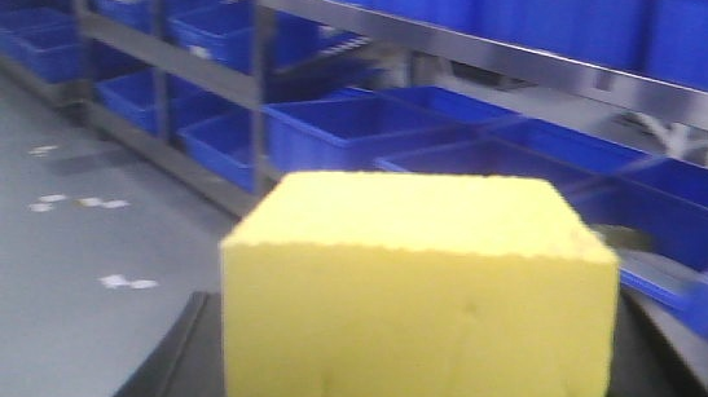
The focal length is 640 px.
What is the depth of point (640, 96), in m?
1.097
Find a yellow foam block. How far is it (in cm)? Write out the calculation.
Position in the image: (420, 336)
Edges: (223, 331), (612, 331)
Size in pixels = 612 − 223 = 389 px
Real size ≈ 5.0 cm
Distance = focal length × real size / size in pixels = 640 × 5.0 / 389 = 8.2 cm
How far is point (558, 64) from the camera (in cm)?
120.1
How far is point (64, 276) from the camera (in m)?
2.032
